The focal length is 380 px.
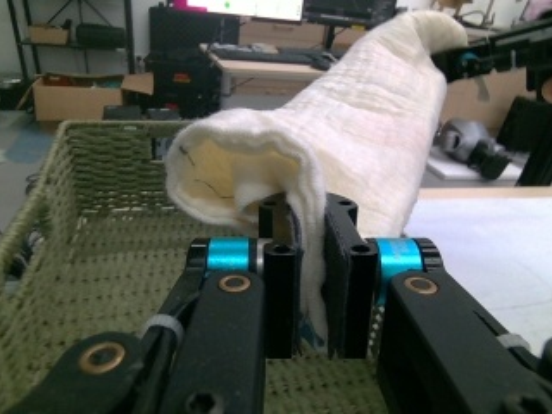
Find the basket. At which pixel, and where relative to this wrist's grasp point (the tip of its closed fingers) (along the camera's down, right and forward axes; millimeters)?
(76,242), offset (30, -219, 278)

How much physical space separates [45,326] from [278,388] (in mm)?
189

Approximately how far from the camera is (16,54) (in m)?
2.52

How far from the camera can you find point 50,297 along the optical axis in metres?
0.31

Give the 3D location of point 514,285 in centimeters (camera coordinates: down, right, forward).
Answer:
(8.9, 27.2, 42.9)

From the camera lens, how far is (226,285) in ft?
0.23

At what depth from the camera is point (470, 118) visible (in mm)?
3129

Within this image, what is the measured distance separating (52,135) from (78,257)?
2.31m

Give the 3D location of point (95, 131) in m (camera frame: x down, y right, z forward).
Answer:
(-0.080, -0.192, 0.393)

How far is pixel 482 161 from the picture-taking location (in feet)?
7.85

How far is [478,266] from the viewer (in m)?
0.45

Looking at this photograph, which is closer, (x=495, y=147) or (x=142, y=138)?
(x=142, y=138)

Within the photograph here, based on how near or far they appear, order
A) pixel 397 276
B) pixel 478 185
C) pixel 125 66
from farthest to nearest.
pixel 125 66
pixel 478 185
pixel 397 276

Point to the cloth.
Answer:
[351,130]

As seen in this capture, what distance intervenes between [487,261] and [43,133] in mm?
2578

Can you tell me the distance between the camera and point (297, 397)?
0.884 ft

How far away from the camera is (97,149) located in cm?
40.0

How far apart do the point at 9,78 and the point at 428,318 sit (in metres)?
3.25

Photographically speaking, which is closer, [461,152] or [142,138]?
[142,138]
